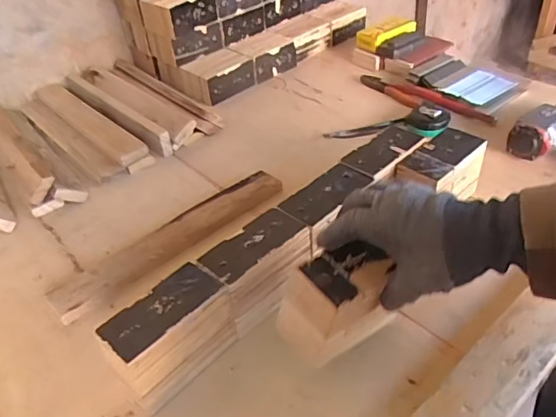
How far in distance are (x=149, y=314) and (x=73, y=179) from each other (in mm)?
410

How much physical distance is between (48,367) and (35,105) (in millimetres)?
597

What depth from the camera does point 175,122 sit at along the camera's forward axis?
0.84m

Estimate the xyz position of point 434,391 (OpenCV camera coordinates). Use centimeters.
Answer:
(15.4, 18.0, 49.1)

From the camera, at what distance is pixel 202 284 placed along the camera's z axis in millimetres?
505

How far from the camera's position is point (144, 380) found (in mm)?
465

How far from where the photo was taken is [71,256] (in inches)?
26.68

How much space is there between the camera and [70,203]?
0.76 m

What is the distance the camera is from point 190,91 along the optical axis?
0.99m

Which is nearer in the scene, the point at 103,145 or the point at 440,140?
the point at 440,140

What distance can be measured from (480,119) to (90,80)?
29.08 inches

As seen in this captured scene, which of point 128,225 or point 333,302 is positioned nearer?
point 333,302

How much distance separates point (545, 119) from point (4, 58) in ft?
3.05

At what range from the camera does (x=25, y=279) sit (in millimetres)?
653

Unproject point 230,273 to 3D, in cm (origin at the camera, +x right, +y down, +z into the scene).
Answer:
(-4.9, 6.6, 51.3)

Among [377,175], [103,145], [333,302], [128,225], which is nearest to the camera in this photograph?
[333,302]

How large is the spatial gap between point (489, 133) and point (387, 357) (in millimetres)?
483

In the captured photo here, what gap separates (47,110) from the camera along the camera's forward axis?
94.5 centimetres

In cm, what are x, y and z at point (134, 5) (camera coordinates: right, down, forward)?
(-27.1, -38.3, 94.8)

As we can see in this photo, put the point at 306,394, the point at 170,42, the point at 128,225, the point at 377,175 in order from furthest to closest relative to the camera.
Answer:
1. the point at 170,42
2. the point at 128,225
3. the point at 377,175
4. the point at 306,394

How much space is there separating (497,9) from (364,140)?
1725 mm

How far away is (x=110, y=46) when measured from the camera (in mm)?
1047

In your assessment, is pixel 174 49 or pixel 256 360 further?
pixel 174 49
